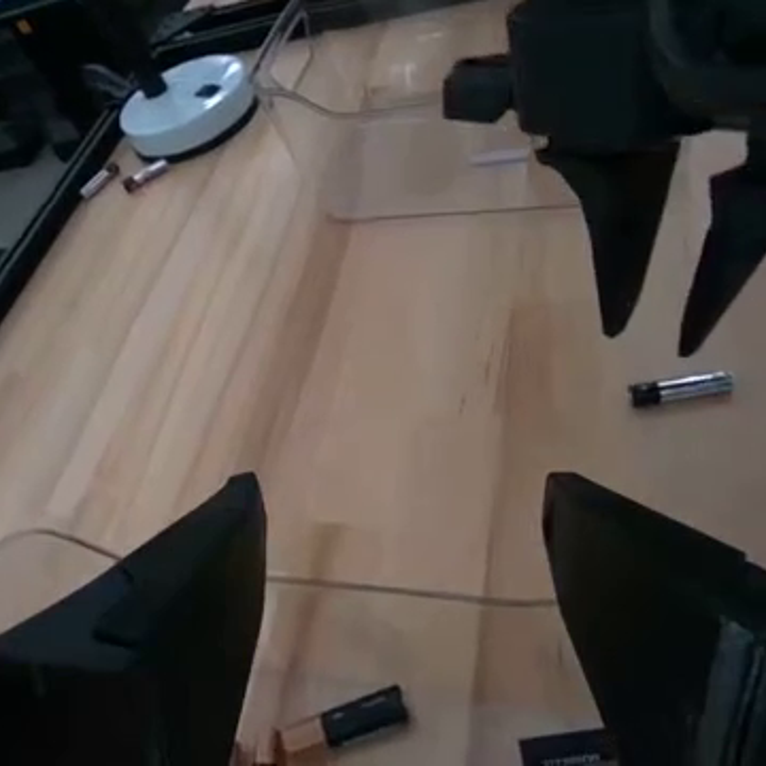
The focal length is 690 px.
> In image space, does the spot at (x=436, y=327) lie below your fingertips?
no
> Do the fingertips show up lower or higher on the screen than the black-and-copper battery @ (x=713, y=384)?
lower
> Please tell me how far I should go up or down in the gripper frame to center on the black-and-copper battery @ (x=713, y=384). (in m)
down 0.047 metres
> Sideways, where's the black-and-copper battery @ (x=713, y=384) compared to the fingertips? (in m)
right 0.160 metres
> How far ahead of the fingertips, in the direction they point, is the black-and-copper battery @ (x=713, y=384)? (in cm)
19.3 centimetres
